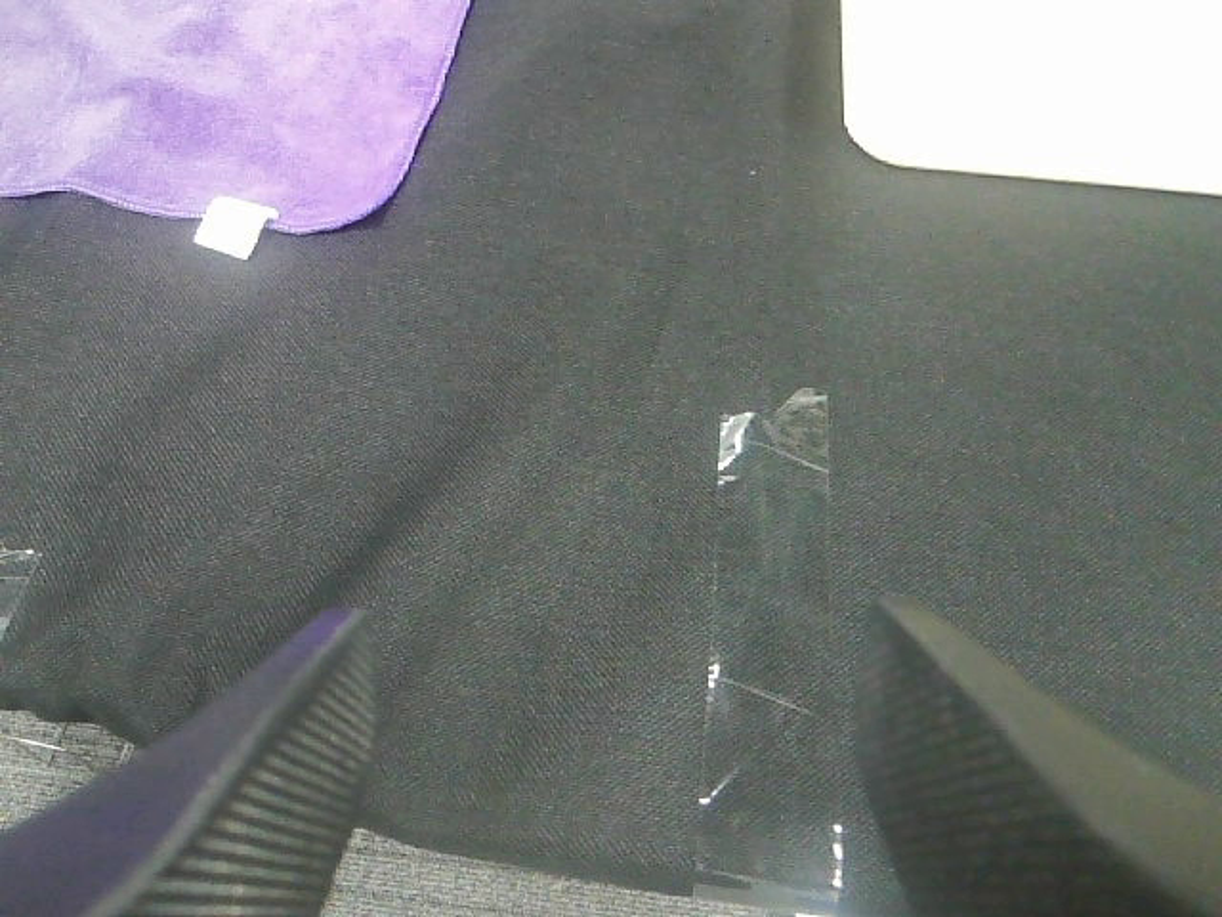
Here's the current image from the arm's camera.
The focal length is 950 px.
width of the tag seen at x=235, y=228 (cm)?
Approx. 3 centimeters
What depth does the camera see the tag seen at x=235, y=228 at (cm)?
Approx. 45 centimeters
